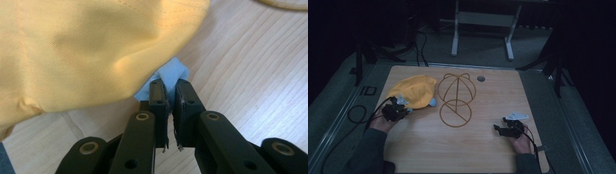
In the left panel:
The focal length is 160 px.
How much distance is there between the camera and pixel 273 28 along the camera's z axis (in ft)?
0.527

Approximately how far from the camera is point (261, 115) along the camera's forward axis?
144 mm

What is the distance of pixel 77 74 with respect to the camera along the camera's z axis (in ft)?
0.304

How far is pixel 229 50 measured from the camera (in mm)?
164

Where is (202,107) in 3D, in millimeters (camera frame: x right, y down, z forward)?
(24, 10, 79)

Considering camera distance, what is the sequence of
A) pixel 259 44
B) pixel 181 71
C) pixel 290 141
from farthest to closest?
pixel 259 44 → pixel 290 141 → pixel 181 71

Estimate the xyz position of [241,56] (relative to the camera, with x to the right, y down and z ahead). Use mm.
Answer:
(89, -31, 160)

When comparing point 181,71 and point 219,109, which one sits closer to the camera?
point 181,71

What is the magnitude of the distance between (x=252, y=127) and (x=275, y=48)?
83 mm

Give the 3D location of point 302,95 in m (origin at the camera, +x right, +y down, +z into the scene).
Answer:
(0.134, 0.007, 0.141)

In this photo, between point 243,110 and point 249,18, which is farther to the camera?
point 249,18

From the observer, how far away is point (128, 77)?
10.8cm

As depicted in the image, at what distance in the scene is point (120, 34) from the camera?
10.1 cm

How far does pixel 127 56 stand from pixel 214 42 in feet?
0.353

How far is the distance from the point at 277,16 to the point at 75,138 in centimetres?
25.0

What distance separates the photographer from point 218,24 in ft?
0.567

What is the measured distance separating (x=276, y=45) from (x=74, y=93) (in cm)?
18.7

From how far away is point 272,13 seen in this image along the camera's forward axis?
16.5cm

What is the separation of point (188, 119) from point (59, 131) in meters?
0.160

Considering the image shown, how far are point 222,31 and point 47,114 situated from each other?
0.725ft

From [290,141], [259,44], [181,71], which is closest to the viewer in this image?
[181,71]

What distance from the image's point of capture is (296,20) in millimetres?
158
